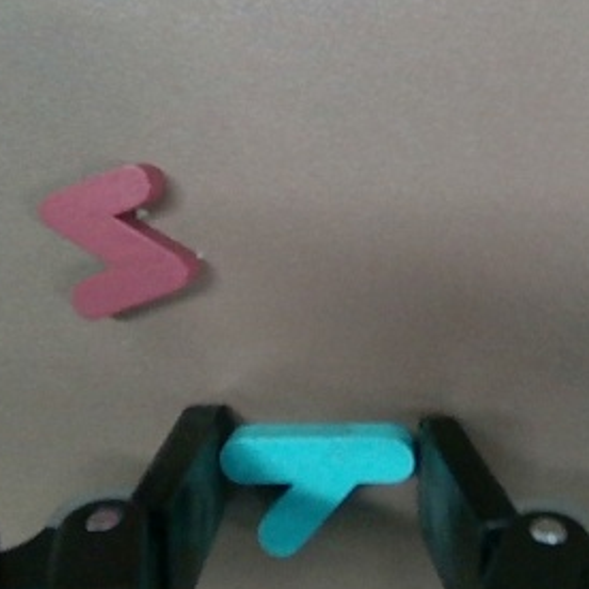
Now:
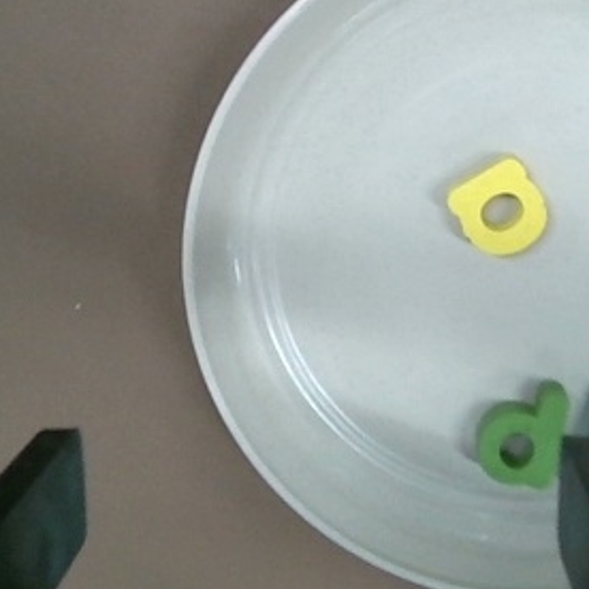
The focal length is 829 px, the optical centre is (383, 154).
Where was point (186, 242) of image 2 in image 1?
out of view
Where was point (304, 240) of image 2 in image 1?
out of view
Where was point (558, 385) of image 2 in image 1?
out of view
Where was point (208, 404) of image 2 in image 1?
out of view
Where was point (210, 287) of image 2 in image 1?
out of view
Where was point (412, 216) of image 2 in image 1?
out of view
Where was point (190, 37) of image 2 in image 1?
out of view
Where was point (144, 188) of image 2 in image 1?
out of view
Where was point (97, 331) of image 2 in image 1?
out of view
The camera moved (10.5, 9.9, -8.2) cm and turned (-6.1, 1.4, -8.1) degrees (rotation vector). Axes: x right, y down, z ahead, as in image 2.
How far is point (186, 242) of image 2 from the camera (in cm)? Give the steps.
In image 1: out of view, so can't triangulate
Depth ≈ 22.6 cm
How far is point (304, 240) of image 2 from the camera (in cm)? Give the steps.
In image 1: out of view, so can't triangulate
Depth ≈ 24.3 cm
